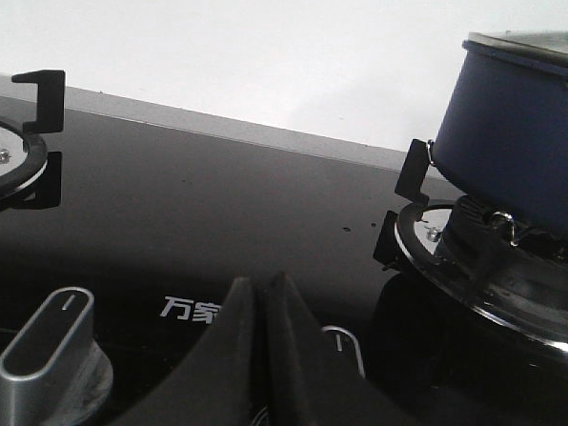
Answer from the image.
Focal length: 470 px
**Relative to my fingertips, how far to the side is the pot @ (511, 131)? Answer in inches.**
Right 5 in.

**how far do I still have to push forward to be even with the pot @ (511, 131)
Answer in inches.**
6 in.

